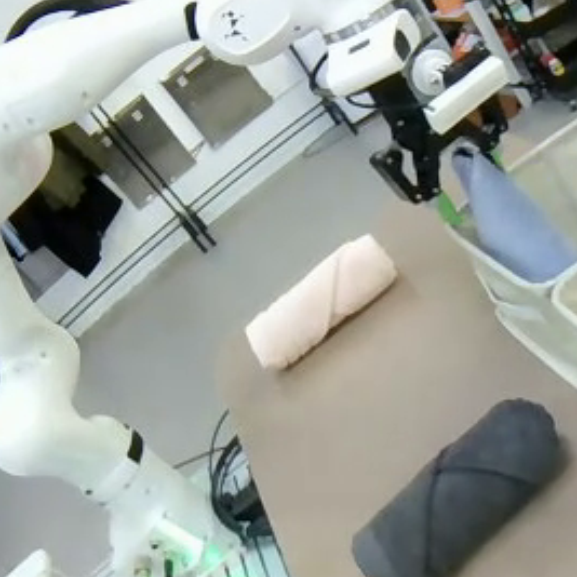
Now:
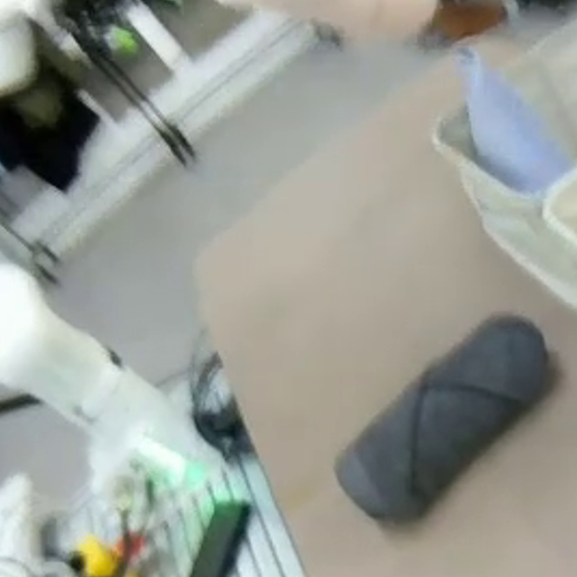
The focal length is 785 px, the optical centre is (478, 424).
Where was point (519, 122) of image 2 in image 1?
[529, 214]
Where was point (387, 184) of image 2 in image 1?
[403, 275]
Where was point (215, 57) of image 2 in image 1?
[234, 145]
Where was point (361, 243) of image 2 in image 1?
[378, 331]
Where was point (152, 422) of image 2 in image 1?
[171, 503]
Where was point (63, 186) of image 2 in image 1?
[83, 269]
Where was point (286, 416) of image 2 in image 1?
[303, 498]
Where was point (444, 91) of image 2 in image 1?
[458, 184]
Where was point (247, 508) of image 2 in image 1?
out of view
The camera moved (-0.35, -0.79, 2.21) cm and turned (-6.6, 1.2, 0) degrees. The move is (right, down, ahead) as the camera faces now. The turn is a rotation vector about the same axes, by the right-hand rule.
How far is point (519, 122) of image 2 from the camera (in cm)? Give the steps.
In image 1: (529, 214)
Lens distortion: too large to triangulate
Depth by eye ≈ 69.9 cm
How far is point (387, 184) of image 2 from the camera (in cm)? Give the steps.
In image 1: (403, 275)
Lens distortion: too large to triangulate
Depth by eye ≈ 100.8 cm
